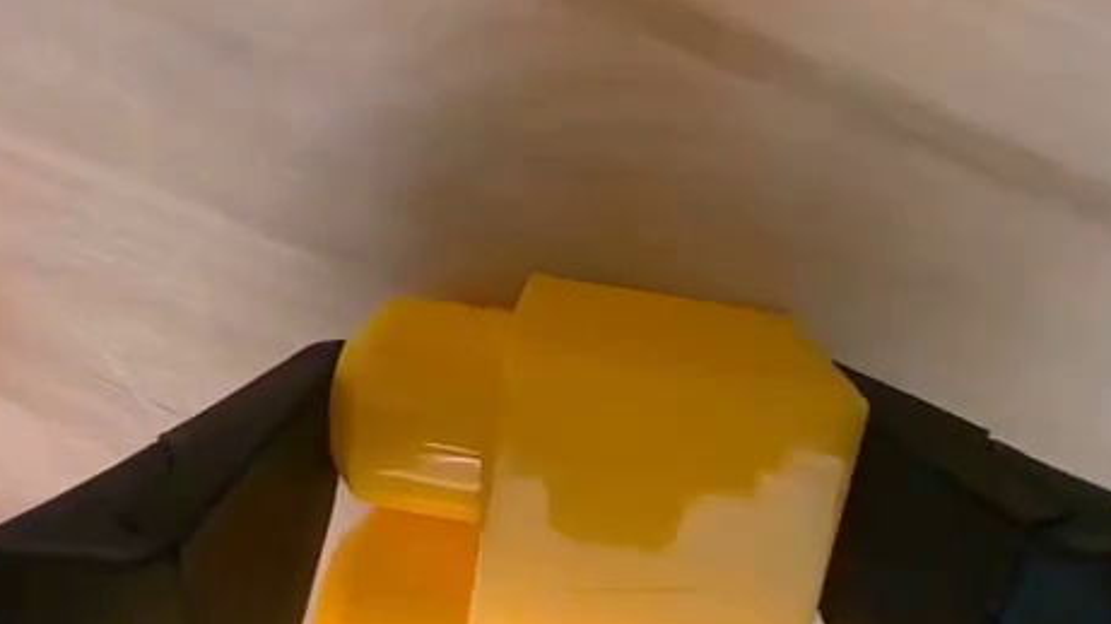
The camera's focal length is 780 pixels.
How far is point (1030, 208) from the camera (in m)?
0.085
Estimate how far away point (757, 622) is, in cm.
7.8
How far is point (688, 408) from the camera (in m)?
0.076
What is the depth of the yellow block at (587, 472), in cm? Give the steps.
Real span: about 5.2 cm
Edges: (343, 472), (849, 472)
Span in pixels = 849 - 343 = 506 px
Distance from the camera = focal length * real span / span in pixels = 780 * 5.2 / 506 = 8.0 cm
